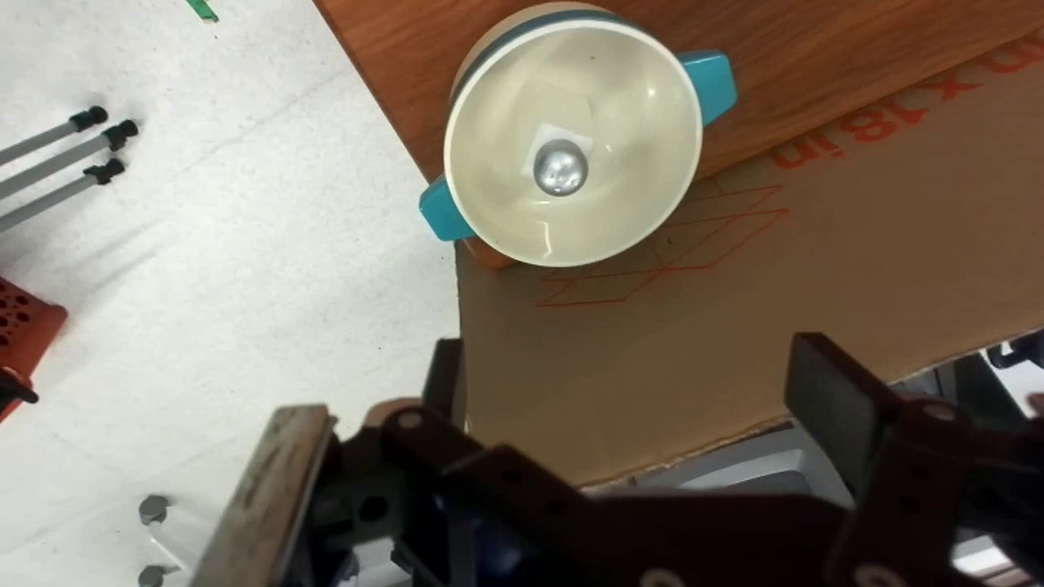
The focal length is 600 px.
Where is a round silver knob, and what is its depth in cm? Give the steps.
Position in the image: (559, 168)
Edge pixels: (560, 139), (560, 196)
Apparent size = 196 - 139 = 57 px
Actual size: about 2.6 cm
Depth = focal length * actual size / apparent size = 600 * 2.6 / 57 = 27.4 cm
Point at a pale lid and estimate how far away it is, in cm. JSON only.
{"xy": [624, 205], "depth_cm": 30.9}
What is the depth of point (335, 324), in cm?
134.6
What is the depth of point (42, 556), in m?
1.704
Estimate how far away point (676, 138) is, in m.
0.282
